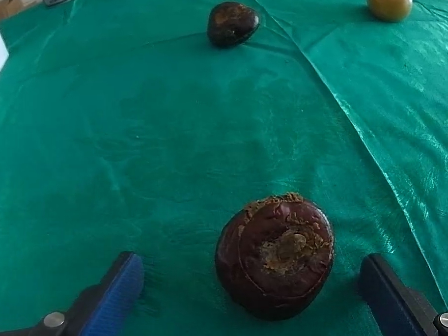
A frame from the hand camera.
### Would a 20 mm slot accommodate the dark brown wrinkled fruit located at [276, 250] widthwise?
nope

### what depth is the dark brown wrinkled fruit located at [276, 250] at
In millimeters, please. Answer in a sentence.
The distance from the camera to the dark brown wrinkled fruit located at [276, 250] is 98 mm.

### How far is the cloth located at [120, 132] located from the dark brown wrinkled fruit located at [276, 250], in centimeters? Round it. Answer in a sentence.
The 3D distance between the cloth located at [120, 132] and the dark brown wrinkled fruit located at [276, 250] comes to 12 cm.

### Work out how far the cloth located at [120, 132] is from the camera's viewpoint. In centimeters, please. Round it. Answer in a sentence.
The estimated depth of the cloth located at [120, 132] from the camera is 16 cm.

